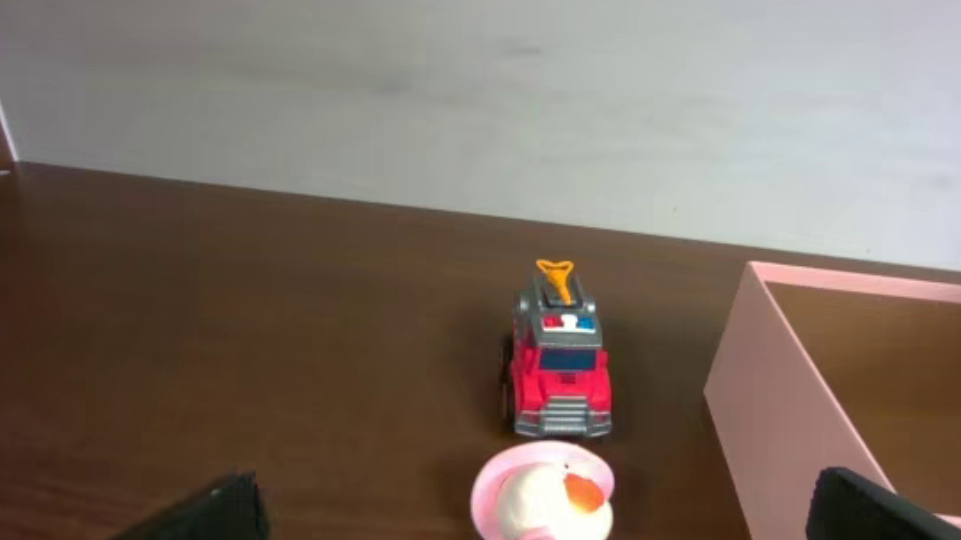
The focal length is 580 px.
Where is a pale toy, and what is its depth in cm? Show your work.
Location: (546, 482)
Edges: (476, 528), (610, 528)
Span in pixels = 610 - 476 = 134 px
Real span ≈ 5.9 cm
Depth = focal length × real span / span in pixels = 580 × 5.9 / 134 = 25.5 cm
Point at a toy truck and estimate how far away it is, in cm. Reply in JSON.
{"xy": [553, 356], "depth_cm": 31.3}
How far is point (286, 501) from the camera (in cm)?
28.7
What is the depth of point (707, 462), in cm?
34.3
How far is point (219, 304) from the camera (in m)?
0.430
